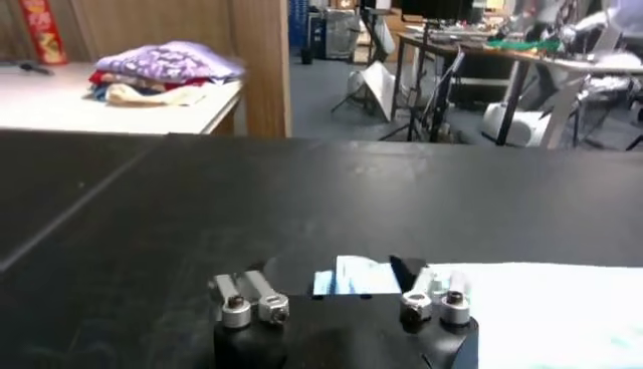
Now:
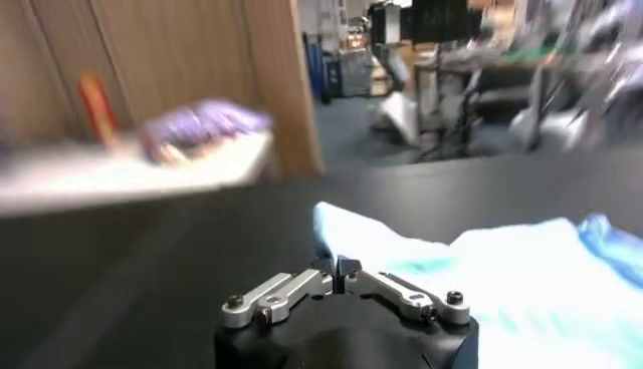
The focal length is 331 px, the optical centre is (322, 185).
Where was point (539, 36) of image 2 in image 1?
[524, 28]
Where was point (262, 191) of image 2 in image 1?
[223, 149]
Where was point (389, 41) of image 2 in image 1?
[379, 7]
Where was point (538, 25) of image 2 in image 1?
[525, 16]
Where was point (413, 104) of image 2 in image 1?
[393, 78]
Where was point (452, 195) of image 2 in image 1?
[421, 179]
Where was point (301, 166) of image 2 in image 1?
[271, 127]
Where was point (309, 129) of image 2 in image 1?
[284, 89]
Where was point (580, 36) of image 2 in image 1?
[562, 35]
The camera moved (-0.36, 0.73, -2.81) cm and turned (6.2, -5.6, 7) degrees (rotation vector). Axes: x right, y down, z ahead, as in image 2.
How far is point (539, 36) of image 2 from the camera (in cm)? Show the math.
Same point in image 1: (524, 28)
Lens distortion: small
Without the rotation = (524, 28) rotated by (-6.2, 5.6, -7) degrees = (540, 36)
Disparity in x = 540 - 539 = 1 px, too small to triangulate
Estimated depth ≈ 245.1 cm
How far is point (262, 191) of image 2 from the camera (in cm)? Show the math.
Same point in image 1: (223, 149)
Lens distortion: small
Without the rotation = (223, 149) rotated by (-6.2, 5.6, -7) degrees = (256, 195)
Disparity in x = 256 - 262 = -6 px, too small to triangulate
Estimated depth ≈ 51.6 cm
